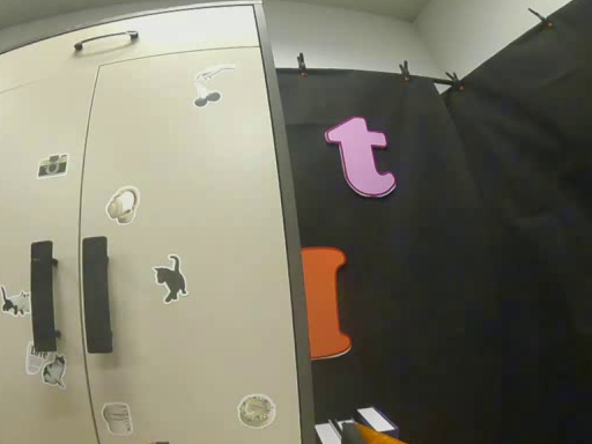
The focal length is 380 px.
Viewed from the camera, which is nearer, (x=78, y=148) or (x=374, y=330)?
(x=78, y=148)

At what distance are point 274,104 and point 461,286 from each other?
2.664 ft

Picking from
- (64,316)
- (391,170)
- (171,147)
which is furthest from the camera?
(391,170)

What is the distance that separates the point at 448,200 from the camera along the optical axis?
1.09 meters

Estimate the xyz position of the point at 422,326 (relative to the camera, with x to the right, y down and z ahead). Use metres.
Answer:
(0.369, 0.321, 0.973)

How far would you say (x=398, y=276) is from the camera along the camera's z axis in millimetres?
1010

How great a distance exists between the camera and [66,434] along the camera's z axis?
32.9 cm

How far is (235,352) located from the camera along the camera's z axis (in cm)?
39.9

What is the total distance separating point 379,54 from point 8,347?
6.572 feet

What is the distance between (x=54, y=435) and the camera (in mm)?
325

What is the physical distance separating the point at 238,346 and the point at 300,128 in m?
0.87

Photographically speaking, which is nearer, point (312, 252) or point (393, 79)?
point (312, 252)

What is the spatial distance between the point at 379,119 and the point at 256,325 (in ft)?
3.21

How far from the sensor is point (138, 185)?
446 mm

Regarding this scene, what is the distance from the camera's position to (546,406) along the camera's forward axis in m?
0.75

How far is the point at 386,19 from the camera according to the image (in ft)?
6.27

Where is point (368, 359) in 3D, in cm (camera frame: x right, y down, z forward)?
(20.9, 41.6, 93.9)

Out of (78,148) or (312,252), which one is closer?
(78,148)

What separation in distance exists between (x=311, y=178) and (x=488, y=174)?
1.881ft

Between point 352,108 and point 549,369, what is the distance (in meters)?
1.07

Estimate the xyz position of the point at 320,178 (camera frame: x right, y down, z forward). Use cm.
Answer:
(7.4, -14.4, 107.0)

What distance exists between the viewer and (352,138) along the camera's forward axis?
1.13m

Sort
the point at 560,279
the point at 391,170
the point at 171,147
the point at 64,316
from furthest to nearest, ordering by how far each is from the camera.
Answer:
1. the point at 391,170
2. the point at 560,279
3. the point at 171,147
4. the point at 64,316
